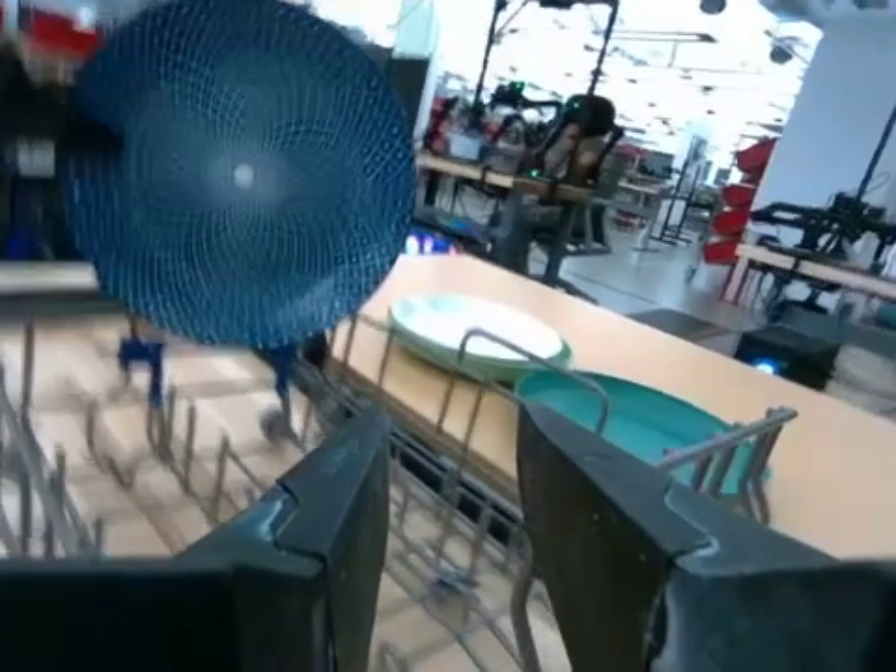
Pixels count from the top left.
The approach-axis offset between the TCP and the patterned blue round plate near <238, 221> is 12 inches.
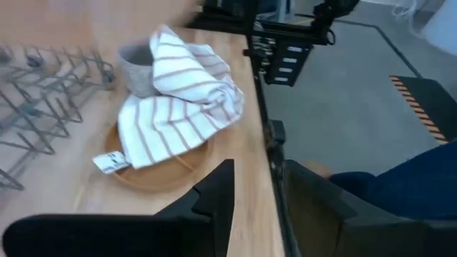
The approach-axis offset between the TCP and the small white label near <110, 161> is 9 inches.
